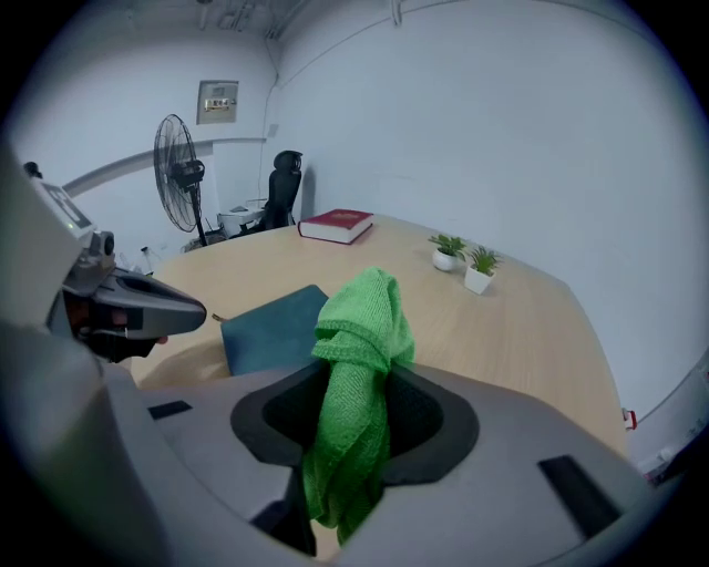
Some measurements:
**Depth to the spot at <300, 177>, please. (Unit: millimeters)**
1351 millimeters.

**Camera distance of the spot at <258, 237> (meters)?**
0.484 meters.

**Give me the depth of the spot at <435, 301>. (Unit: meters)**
0.274 meters.

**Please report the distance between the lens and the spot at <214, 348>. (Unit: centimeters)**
16.2 centimeters.

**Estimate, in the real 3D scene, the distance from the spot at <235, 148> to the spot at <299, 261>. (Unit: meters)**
2.334 meters.

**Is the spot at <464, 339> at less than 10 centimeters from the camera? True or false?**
False.

